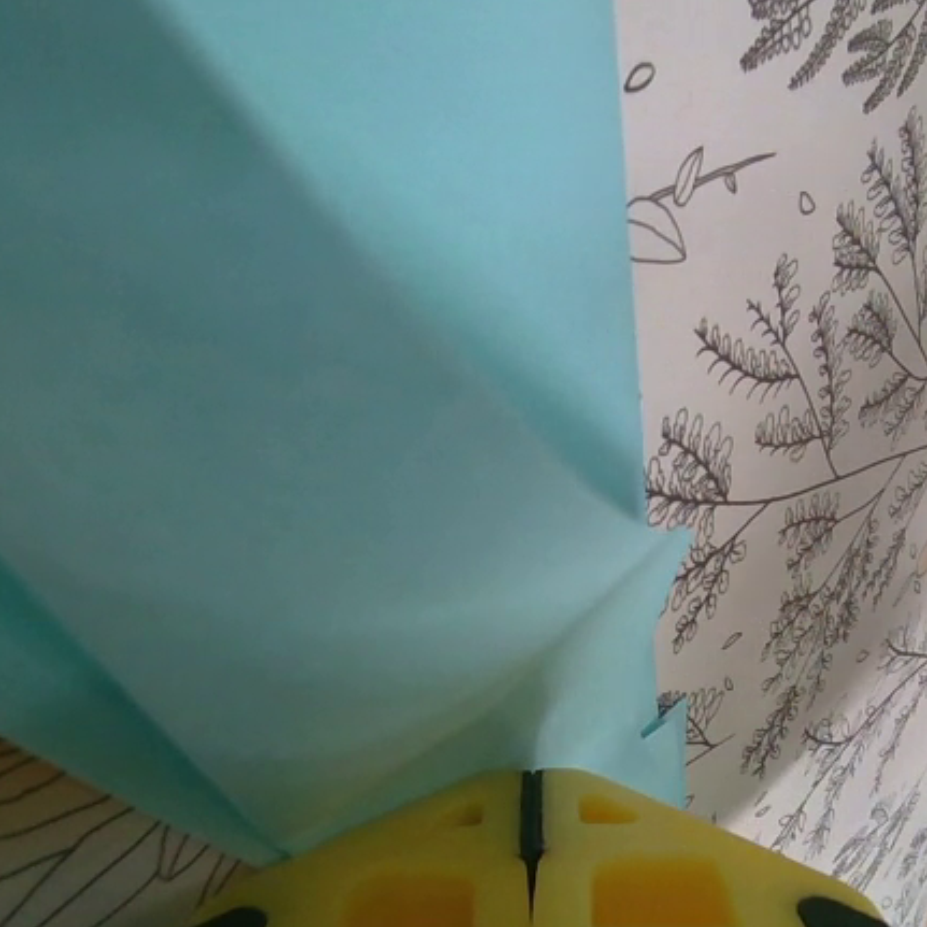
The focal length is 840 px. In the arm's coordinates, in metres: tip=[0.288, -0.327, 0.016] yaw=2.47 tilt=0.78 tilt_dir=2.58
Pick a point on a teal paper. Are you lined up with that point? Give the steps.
Teal paper: pixel (315, 373)
Where the gripper would land if it went straight down: (515, 799)
Error right in the image ≈ -0.021 m
Error up in the image ≈ 0.054 m
Image right, in the arm's axes = (cos(yaw), sin(yaw)) = (cos(2.47), sin(2.47)) = (-0.783, 0.622)
Image up, in the arm's axes = (-sin(yaw), cos(yaw)) = (-0.622, -0.783)
Move = error right × image right + error up × image up = -0.021 × (-0.783, 0.622) + 0.054 × (-0.622, -0.783) = (-0.017, -0.055) m
Goal = tip + move = (0.288, -0.327) + (-0.017, -0.055) = (0.271, -0.382) m
Length of the move = √((-0.017)² + (-0.055)²) = 0.058 m
Lined up (within 0.02 m)? 0.058 ≥ 0.02, so no
